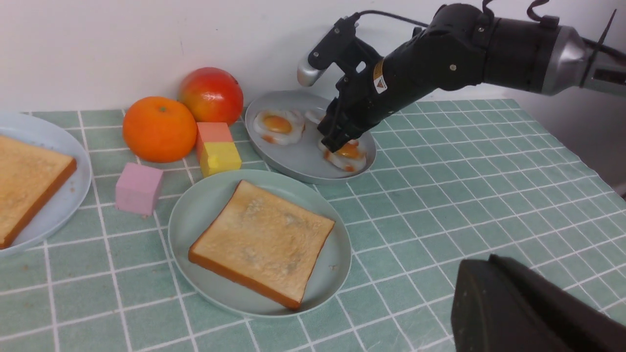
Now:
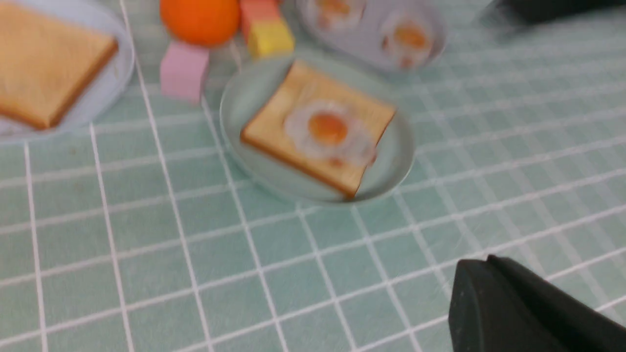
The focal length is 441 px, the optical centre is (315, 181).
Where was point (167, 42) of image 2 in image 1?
[125, 161]
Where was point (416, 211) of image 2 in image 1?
[355, 313]
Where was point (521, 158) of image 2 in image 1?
[445, 259]
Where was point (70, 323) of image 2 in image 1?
out of view
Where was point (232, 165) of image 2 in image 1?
[181, 275]
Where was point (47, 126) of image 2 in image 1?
[1, 246]
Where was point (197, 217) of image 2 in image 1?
[146, 329]
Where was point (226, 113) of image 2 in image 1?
[177, 225]
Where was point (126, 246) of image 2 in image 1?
out of view
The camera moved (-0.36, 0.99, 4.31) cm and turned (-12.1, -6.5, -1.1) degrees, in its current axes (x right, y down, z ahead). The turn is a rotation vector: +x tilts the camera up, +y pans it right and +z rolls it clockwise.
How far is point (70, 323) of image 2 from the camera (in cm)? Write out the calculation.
Match in image 1: out of view, so can't triangulate
Depth ≈ 28.4 cm
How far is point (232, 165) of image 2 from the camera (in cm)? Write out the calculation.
Match in image 1: (181, 275)
Lens distortion: small
Corrected for the turn = (181, 275) rotated by (12.1, 6.5, 1.1) degrees = (236, 177)
Shift in y = 177 - 165 = 12 px
Pixels from centre = 177 - 181 = -4 px
Depth = (focal length · move down - pixels from centre · move ahead) / shift = (441 · 0.99 - (-4) · 4.31) / 12 = (436.59 - (-17.24)) / 12 = 453.83 / 12 = 37.8 cm
